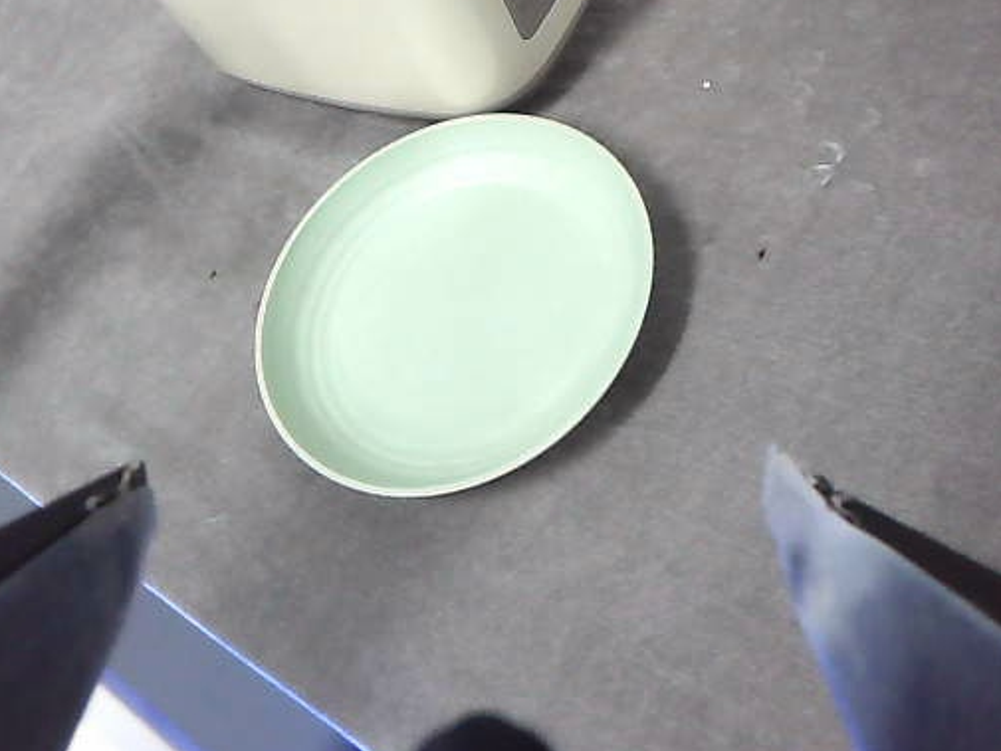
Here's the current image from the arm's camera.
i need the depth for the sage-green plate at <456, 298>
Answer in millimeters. 432 millimeters
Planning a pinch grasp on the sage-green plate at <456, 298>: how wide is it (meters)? 0.196 meters
